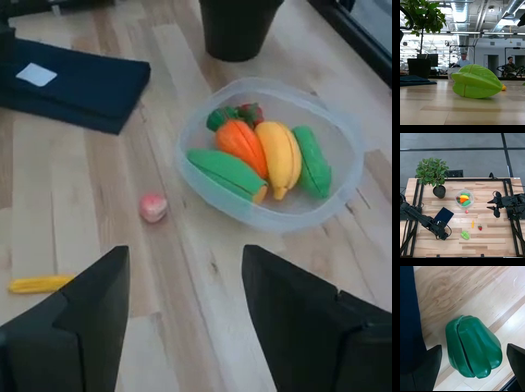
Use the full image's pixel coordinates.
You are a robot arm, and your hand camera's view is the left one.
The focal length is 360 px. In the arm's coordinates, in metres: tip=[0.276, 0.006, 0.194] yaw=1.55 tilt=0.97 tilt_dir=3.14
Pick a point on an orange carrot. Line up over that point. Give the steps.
Orange carrot: pixel (241, 142)
Going straight down, the gripper lands at: (177, 372)
Gap right in the picture ≈ 0.073 m
Gap up in the picture ≈ 0.209 m
Picture right, in the arm's axes = (cos(yaw), sin(yaw)) = (cos(1.55), sin(1.55)) = (0.021, 1.000)
Picture up, in the arm's axes = (-sin(yaw), cos(yaw)) = (-1.000, 0.021)
Move = gap right * picture right + gap up * picture up = 0.073 * (0.021, 1.000) + 0.209 * (-1.000, 0.021) = (-0.207, 0.077) m
Goal = tip + move = (0.276, 0.006) + (-0.207, 0.077) = (0.069, 0.083) m
Length of the move = sqrt((-0.207)^2 + 0.077^2) = 0.221 m
Lined up already (within 0.02 m)? 0.221 >= 0.02, so no
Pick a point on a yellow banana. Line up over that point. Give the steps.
Yellow banana: pixel (281, 156)
Going straight down, the gripper lands at: (177, 372)
Gap right in the picture ≈ 0.110 m
Gap up in the picture ≈ 0.189 m
Picture right, in the arm's axes = (cos(yaw), sin(yaw)) = (cos(1.55), sin(1.55)) = (0.021, 1.000)
Picture up, in the arm's axes = (-sin(yaw), cos(yaw)) = (-1.000, 0.021)
Move = gap right * picture right + gap up * picture up = 0.110 * (0.021, 1.000) + 0.189 * (-1.000, 0.021) = (-0.187, 0.114) m
Goal = tip + move = (0.276, 0.006) + (-0.187, 0.114) = (0.089, 0.120) m
Length of the move = sqrt((-0.187)^2 + 0.114^2) = 0.219 m
Lined up already (within 0.02 m)? 0.219 >= 0.02, so no
